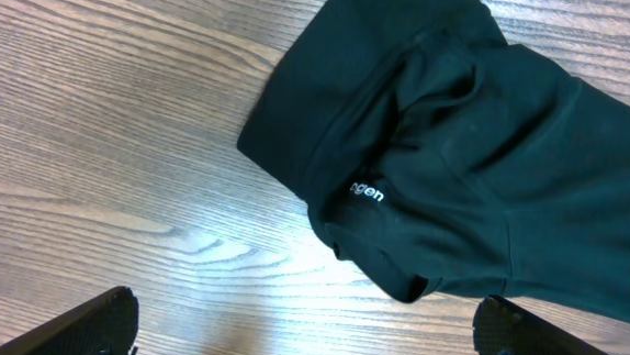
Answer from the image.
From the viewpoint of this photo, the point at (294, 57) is 25 centimeters away.
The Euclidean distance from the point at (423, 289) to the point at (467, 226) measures 6 centimeters.
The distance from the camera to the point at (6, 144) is 27 centimeters.
